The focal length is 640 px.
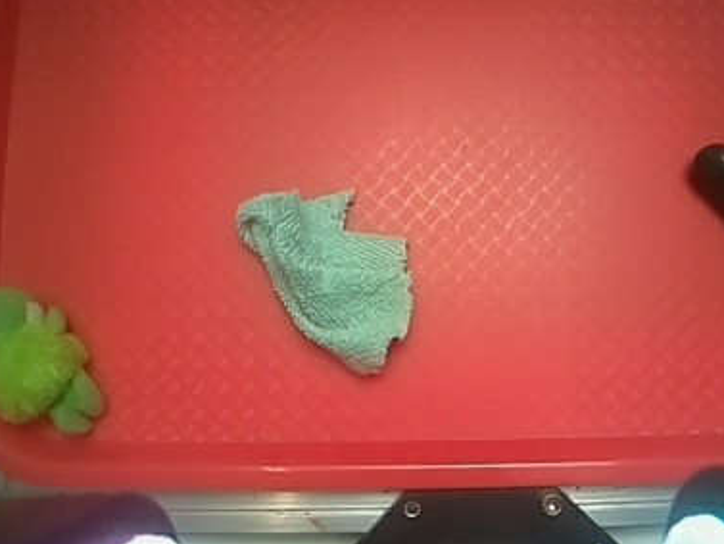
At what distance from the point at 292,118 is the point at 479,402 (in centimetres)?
16.1

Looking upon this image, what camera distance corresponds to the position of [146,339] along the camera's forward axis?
0.302m

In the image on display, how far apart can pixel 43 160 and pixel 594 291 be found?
275 millimetres

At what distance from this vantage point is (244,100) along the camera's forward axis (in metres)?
0.314

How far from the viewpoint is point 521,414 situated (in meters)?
0.281

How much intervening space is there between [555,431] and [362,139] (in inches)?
6.45

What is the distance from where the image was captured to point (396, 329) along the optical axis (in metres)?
0.273

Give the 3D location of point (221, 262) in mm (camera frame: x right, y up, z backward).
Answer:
(-66, 5, -303)

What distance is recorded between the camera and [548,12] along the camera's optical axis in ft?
1.010

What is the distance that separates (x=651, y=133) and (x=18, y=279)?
1.029 ft

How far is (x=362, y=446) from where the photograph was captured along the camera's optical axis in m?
0.283

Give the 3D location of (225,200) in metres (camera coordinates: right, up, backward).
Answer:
(-0.065, 0.034, -0.308)

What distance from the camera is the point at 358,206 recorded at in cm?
30.2

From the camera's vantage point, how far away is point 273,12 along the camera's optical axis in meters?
0.320

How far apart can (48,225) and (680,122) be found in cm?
31.0

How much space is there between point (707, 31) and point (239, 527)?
0.327 m

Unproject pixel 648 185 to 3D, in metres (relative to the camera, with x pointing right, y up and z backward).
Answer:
(0.135, 0.041, -0.291)

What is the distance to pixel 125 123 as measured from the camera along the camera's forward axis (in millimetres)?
318
